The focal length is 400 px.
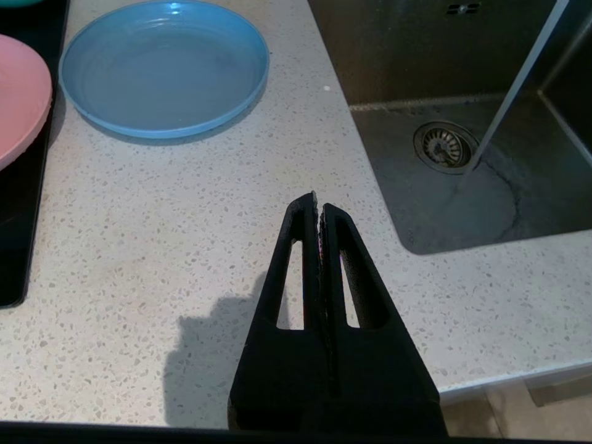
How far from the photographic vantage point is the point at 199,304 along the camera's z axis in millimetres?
275

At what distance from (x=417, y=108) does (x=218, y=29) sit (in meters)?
0.41

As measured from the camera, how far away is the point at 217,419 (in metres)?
0.24

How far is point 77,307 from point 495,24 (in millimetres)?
692

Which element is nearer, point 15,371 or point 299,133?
point 15,371

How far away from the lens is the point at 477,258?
0.32 metres

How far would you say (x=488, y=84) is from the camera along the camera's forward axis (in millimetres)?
724

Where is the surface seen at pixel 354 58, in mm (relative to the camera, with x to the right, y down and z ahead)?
(89, -252, 625)

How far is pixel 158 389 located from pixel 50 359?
0.07 meters

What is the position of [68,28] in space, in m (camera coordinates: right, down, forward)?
(-0.245, -0.209, 0.419)

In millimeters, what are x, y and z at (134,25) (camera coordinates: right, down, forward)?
(-176, -214, 428)

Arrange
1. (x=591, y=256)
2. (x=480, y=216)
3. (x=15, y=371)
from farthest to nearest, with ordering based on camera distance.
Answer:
(x=480, y=216), (x=591, y=256), (x=15, y=371)

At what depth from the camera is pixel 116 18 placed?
0.42 m

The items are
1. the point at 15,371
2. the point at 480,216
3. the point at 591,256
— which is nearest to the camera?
the point at 15,371

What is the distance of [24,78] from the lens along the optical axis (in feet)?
1.12

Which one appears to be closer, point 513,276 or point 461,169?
point 513,276

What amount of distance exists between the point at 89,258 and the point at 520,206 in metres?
0.62

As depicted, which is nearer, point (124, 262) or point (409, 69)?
point (124, 262)

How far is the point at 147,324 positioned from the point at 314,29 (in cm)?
38.0

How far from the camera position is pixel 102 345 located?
254mm

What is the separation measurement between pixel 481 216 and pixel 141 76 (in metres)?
0.51

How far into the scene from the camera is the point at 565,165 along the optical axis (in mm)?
691

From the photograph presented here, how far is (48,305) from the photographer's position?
0.26 meters
